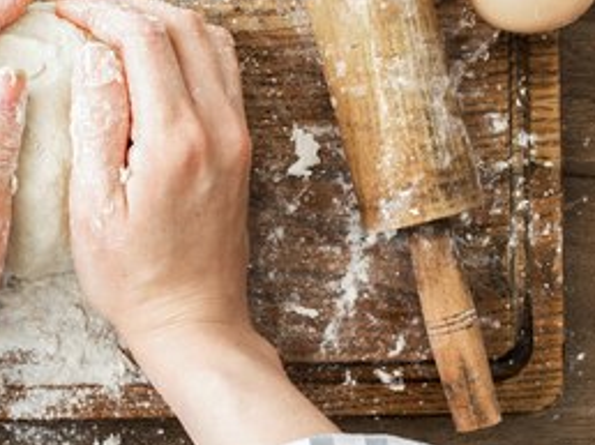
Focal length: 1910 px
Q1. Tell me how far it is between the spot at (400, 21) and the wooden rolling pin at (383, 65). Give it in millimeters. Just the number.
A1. 18

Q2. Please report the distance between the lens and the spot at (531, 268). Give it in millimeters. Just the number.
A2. 774

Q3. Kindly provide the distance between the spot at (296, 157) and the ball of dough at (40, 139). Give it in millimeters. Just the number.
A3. 107

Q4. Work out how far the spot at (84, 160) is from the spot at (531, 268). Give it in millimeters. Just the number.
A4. 191

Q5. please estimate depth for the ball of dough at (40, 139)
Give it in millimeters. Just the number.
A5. 741

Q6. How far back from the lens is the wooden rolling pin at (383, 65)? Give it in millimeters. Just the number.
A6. 723

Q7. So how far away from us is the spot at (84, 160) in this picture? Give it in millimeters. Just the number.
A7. 736

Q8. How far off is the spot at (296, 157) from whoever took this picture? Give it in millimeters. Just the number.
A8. 771

